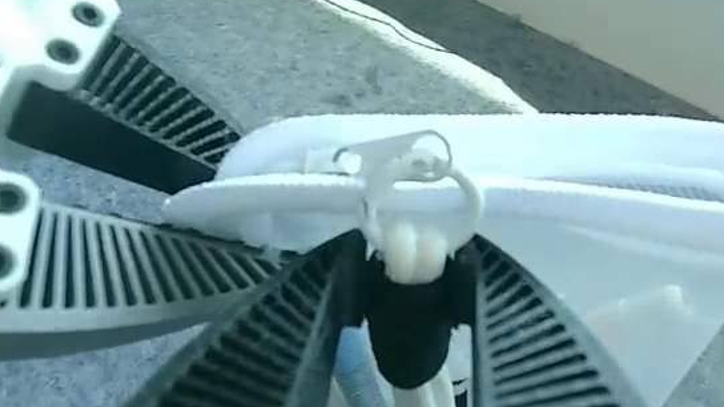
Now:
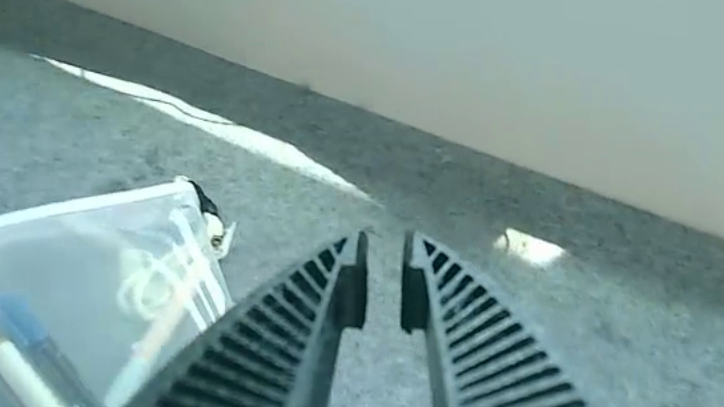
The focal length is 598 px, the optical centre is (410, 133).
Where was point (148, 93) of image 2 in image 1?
[370, 13]
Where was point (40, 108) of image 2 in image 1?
[281, 19]
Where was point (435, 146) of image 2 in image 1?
[649, 97]
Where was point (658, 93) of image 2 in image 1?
out of view
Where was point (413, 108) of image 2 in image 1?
[629, 52]
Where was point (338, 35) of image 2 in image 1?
out of view
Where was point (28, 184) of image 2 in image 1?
[271, 88]
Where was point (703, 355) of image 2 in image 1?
out of view
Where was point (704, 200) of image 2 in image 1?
out of view
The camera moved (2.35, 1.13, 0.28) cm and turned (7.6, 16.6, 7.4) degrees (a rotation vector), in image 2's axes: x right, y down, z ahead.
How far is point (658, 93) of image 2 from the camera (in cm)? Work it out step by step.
Match in image 1: out of view, so can't triangulate
Estimated depth ≈ 45.3 cm
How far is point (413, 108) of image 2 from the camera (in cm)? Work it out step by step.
Match in image 1: (629, 52)
Lens distortion: small
With the camera's turn undone = (629, 52) rotated by (-7.6, -16.6, -7.4) degrees = (439, 120)
Parallax in x = 439 - 413 = 26 px
Pixels from centre = 439 - 410 = 29 px
Depth = (focal length × move right - pixels from centre × move ahead) / parallax = (598 × 2.35 - 29 × 0.28) / 26 = (1405.3 - 8.12) / 26 = 1397.18 / 26 = 53.7 cm
